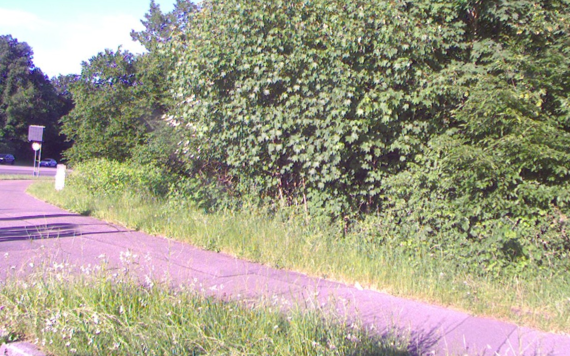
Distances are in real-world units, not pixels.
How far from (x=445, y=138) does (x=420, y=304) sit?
8.56 feet

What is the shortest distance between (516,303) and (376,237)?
2.70 m

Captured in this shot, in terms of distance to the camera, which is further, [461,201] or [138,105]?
[138,105]

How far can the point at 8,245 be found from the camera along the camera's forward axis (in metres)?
8.14

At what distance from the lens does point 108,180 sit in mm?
16691

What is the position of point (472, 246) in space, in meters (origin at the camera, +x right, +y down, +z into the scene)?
(2.92, 1.03, 8.07)

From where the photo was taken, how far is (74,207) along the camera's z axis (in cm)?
1367

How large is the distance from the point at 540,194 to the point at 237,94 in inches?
225

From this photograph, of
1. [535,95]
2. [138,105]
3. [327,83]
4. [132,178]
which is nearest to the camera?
[535,95]

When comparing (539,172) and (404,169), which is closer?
(539,172)

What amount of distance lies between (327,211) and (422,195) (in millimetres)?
2640

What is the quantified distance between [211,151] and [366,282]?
8772 mm

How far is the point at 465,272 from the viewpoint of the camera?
26.4 ft

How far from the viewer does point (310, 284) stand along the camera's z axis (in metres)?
7.40

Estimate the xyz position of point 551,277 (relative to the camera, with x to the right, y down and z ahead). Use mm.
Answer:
(3908, 1418, 7601)

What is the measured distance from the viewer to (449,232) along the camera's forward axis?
28.7ft

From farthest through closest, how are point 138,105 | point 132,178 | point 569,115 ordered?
point 138,105 → point 132,178 → point 569,115

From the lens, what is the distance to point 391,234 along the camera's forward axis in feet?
31.6

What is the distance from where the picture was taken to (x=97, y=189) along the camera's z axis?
16.9 metres

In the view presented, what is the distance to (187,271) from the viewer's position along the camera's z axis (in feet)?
24.5

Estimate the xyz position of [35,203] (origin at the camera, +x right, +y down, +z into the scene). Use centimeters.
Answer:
(-755, 74, 1553)

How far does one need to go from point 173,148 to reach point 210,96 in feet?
19.7

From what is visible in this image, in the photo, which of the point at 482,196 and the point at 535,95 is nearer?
the point at 535,95
